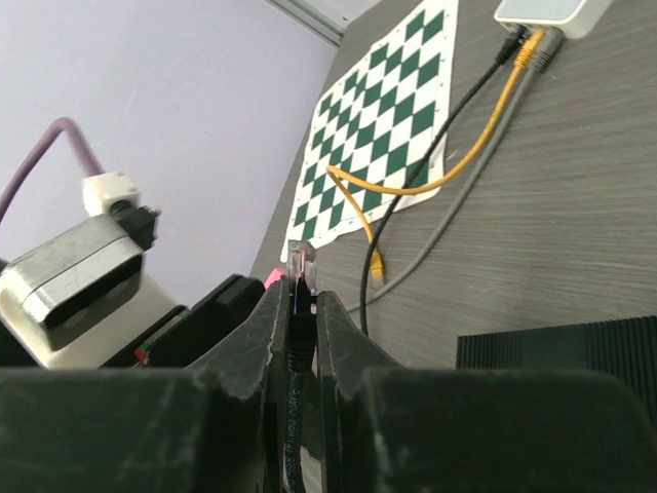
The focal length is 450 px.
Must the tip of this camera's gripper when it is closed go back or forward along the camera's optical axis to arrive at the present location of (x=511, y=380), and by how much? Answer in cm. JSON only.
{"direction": "back", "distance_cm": 11.5}

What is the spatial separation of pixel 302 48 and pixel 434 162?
547mm

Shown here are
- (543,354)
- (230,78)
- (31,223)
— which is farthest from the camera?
(230,78)

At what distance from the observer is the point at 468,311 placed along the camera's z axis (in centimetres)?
35.3

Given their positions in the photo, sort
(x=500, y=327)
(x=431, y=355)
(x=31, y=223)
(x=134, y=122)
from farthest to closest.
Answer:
(x=134, y=122) > (x=31, y=223) > (x=431, y=355) > (x=500, y=327)

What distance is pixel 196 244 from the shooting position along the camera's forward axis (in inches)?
32.06

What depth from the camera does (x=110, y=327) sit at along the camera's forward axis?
0.20 meters

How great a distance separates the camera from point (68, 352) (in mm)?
184

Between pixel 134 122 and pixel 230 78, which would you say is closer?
pixel 134 122

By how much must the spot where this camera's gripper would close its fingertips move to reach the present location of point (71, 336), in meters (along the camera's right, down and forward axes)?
(-0.099, 0.020, 0.031)

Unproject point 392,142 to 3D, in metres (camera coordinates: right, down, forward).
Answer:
(0.078, -0.127, 0.544)

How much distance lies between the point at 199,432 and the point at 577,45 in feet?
1.39

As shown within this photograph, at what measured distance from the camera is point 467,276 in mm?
367

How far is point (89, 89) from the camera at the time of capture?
0.71 m

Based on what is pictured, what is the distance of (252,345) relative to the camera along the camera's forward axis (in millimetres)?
94

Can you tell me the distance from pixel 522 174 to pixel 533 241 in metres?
0.06

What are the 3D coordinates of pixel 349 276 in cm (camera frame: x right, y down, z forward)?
(2.4, 3.5, 51.7)

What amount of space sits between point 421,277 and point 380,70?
0.37m

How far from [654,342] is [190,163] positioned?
73.6cm

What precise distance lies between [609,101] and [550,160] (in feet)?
0.17

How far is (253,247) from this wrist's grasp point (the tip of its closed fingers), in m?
0.73

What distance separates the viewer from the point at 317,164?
717 millimetres

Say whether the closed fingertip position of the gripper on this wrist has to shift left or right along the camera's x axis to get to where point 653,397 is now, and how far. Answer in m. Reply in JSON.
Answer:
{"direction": "right", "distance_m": 0.159}

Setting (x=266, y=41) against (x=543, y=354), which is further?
(x=266, y=41)

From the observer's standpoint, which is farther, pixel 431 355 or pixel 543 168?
pixel 431 355

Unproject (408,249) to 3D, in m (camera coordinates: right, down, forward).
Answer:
(0.079, 0.003, 0.446)

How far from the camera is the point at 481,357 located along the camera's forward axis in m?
0.29
